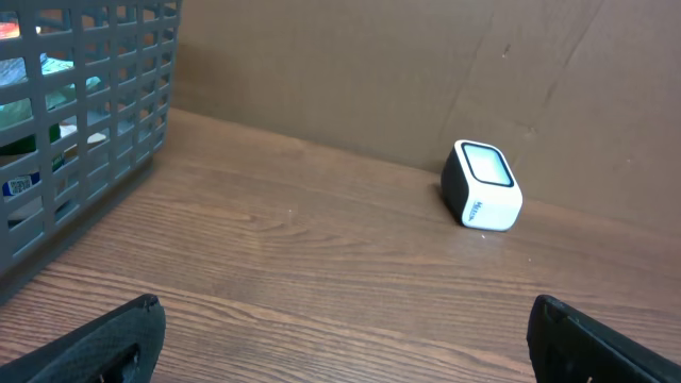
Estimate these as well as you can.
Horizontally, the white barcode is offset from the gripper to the left.
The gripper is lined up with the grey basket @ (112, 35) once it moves 165 millimetres left and 65 millimetres up.
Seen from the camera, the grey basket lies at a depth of 246 millimetres.
